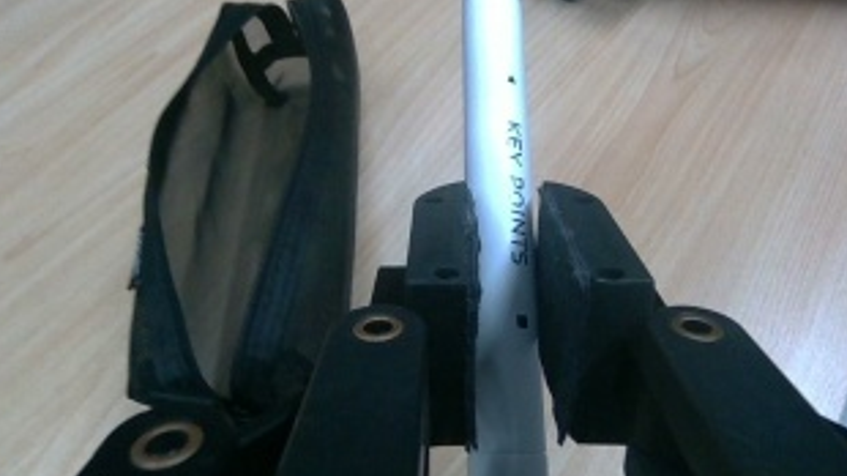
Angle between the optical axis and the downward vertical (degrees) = 33
